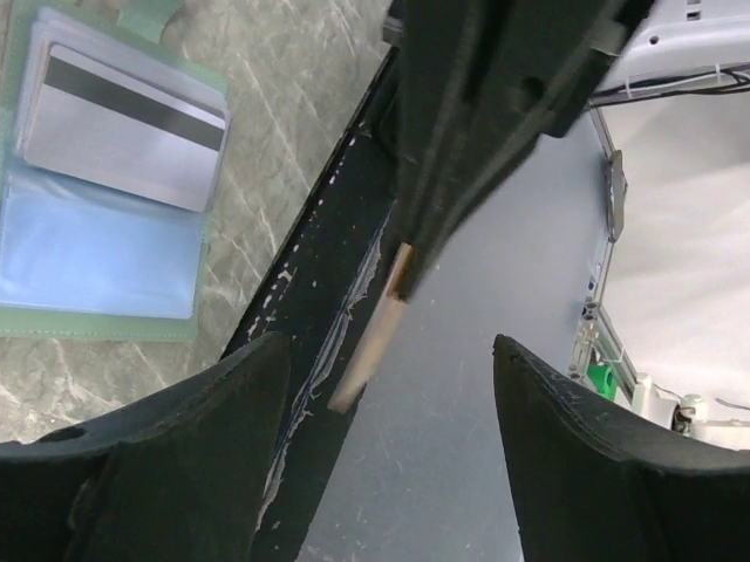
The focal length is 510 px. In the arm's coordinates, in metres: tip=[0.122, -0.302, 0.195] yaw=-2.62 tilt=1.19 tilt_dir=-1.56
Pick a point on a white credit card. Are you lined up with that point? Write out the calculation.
White credit card: at (116, 134)
Spot straight below the gripper: (128, 325)
Error right in the picture ≈ -0.017 m
Error up in the picture ≈ 0.094 m
Picture right, in the arm's axes = (cos(yaw), sin(yaw)) = (cos(-2.62), sin(-2.62)) = (-0.867, -0.498)
Picture up, in the arm's axes = (-sin(yaw), cos(yaw)) = (0.498, -0.867)
Move = error right × picture right + error up × picture up = -0.017 × (-0.867, -0.498) + 0.094 × (0.498, -0.867) = (0.062, -0.073) m
New position = tip + move = (0.122, -0.302) + (0.062, -0.073) = (0.184, -0.375) m
Distance to move = √(0.062² + (-0.073)²) = 0.096 m
Lined up (within 0.02 m)? 0.096 ≥ 0.02, so no
